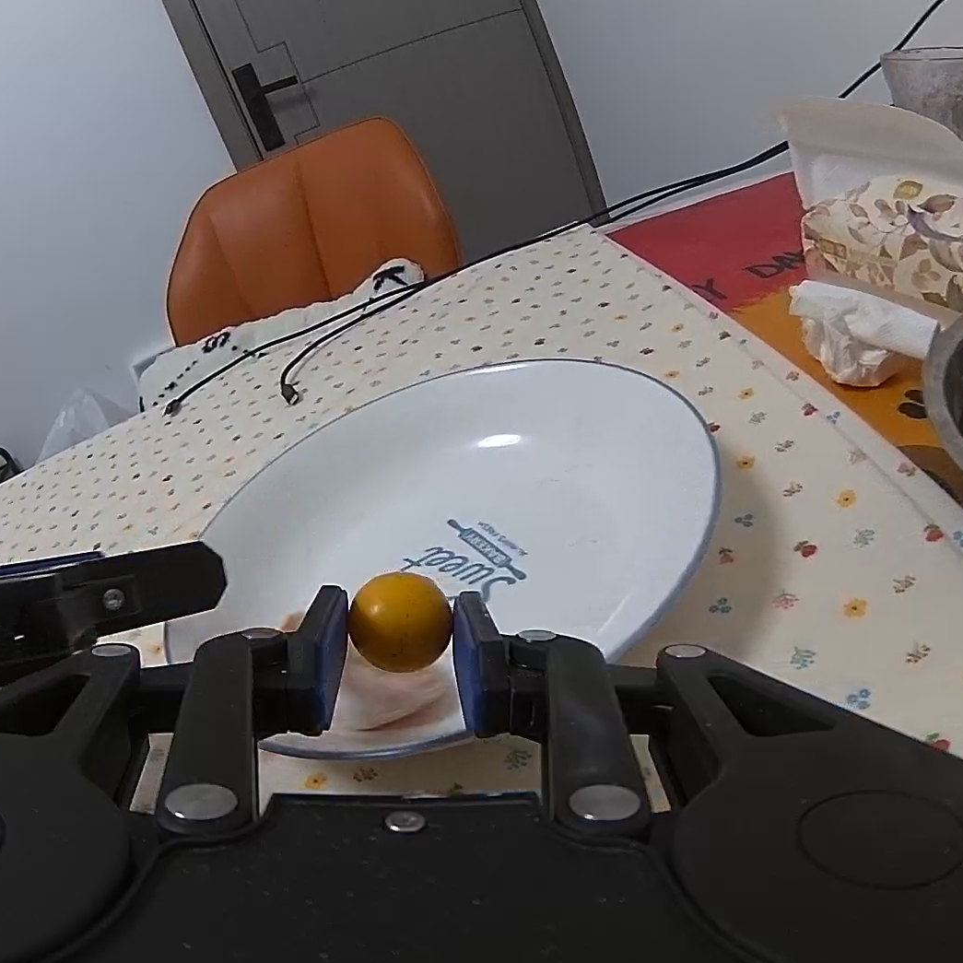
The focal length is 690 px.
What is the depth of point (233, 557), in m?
0.281
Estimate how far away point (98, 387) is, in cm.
182.7
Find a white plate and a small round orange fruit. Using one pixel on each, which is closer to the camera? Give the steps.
White plate: pixel (557, 489), depth ≈ 27.3 cm
Small round orange fruit: pixel (397, 614), depth ≈ 13.4 cm
Depths: 13.4 < 27.3
Closer: small round orange fruit
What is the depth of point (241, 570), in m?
0.278
